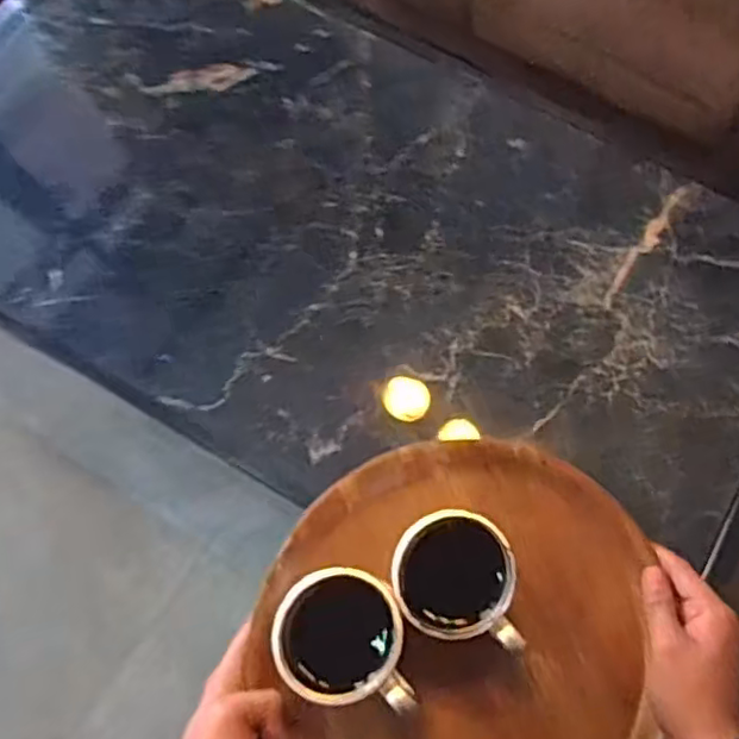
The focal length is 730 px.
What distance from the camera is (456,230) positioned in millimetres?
968

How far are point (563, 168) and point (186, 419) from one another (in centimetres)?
58.9

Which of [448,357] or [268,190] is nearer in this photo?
[448,357]

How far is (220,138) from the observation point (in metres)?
1.073

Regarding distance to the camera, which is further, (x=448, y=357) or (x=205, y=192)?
(x=205, y=192)

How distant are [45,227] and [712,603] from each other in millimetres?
955

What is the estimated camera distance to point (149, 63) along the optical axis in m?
1.133

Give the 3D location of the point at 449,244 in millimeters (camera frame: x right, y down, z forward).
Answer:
(110, -165, 963)

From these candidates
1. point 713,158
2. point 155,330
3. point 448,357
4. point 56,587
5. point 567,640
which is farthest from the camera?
point 56,587

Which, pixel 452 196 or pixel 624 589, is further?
pixel 452 196

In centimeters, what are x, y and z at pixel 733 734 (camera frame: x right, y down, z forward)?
(22.8, 22.9, 43.2)

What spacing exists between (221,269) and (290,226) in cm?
10.8

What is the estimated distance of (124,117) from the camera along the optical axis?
1099mm

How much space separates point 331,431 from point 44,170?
0.560m

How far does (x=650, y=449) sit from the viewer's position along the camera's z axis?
83.7 centimetres

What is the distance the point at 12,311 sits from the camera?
3.423 feet

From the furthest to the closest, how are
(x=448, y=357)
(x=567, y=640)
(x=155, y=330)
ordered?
(x=155, y=330) > (x=448, y=357) > (x=567, y=640)

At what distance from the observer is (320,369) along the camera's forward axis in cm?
92.4

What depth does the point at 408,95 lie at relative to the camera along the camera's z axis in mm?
1052

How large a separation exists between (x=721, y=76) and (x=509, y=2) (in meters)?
0.404

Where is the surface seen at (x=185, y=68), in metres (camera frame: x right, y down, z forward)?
(-0.259, -0.439, 1.116)

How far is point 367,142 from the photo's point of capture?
1.034 metres

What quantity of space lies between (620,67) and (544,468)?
93.4cm
